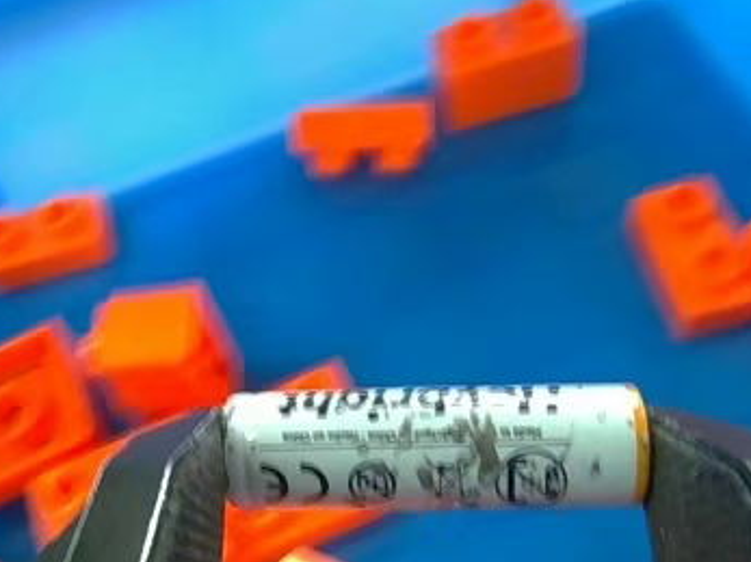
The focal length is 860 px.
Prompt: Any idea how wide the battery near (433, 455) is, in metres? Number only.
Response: 0.014

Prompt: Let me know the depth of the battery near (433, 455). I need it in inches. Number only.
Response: 3.8

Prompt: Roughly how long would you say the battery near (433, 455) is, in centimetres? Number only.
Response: 4.8

